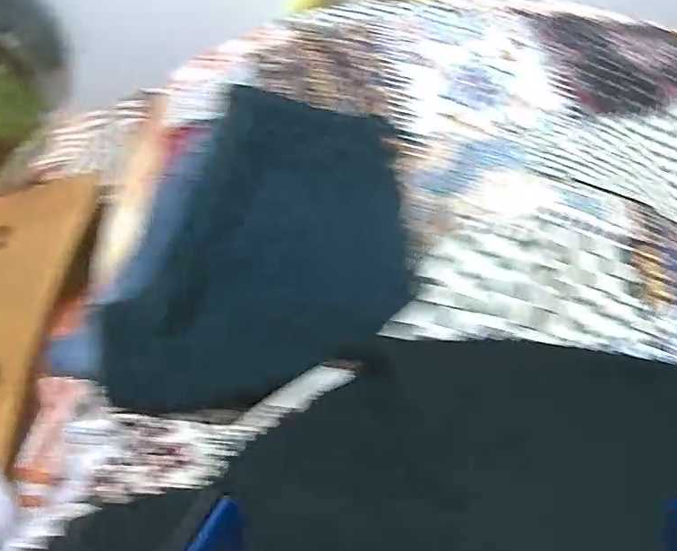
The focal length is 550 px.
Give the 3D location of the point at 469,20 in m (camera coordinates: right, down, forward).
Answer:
(0.164, -0.359, 0.694)

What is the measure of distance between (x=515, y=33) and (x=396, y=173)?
30.5 cm

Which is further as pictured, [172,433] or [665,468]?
[172,433]

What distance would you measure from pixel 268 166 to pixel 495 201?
0.215m

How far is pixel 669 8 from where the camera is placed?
130.5 centimetres

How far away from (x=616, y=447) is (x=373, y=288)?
216 mm

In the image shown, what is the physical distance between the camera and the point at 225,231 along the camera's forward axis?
453 millimetres

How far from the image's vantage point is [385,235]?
0.458 m

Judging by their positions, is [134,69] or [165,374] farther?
[134,69]

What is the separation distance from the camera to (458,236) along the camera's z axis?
374mm

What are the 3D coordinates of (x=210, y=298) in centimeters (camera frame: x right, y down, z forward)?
(-9.8, 1.6, 41.5)

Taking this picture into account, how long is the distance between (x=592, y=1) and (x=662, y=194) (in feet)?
3.949

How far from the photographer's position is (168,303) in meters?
0.407

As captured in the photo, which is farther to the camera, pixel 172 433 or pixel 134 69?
pixel 134 69

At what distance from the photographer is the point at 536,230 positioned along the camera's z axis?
35.2cm

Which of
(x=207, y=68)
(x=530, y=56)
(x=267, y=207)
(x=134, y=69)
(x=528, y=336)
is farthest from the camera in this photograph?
(x=134, y=69)

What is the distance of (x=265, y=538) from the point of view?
22.5cm

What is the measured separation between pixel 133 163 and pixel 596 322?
57.4 cm

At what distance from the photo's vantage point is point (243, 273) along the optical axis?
0.430 meters

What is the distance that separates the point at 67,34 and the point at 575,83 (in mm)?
1422

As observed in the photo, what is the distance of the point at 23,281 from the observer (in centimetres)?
56.7

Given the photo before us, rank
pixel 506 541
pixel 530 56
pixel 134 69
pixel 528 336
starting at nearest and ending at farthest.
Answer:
pixel 506 541
pixel 528 336
pixel 530 56
pixel 134 69

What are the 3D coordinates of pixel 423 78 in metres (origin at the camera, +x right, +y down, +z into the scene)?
(0.094, -0.244, 0.643)
